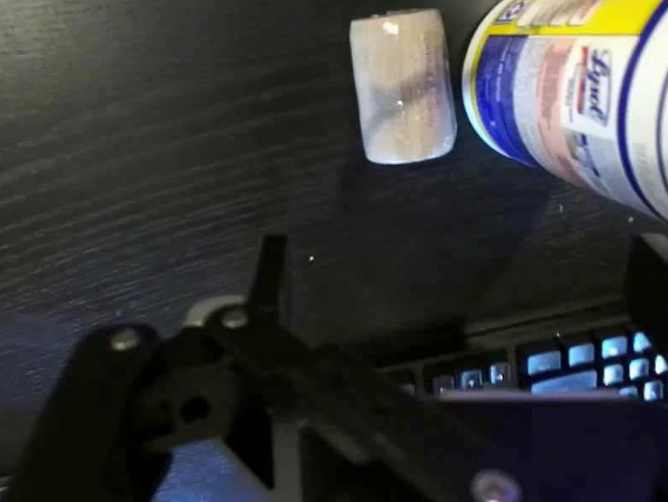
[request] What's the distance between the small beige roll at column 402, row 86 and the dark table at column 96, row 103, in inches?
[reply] approx 6.5 inches
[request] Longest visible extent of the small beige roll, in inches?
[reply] About 3.3 inches, I think.
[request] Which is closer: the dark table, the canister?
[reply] Pretty sure it's the canister.
